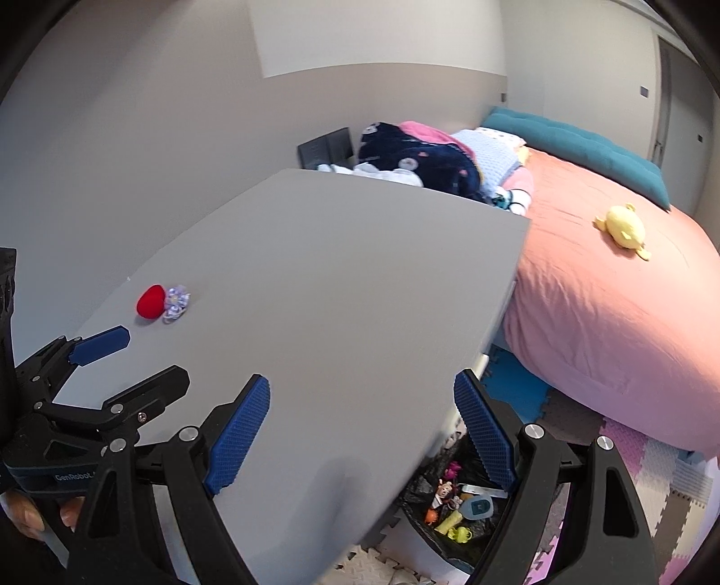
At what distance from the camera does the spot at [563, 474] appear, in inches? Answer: About 2.2 in
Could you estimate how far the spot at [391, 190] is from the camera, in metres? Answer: About 0.393 m
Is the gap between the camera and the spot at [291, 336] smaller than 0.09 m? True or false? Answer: False
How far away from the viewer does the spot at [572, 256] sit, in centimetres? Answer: About 63.9 cm
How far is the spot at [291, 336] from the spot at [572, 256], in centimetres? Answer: About 81.8 cm
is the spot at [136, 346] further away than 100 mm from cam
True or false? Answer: True
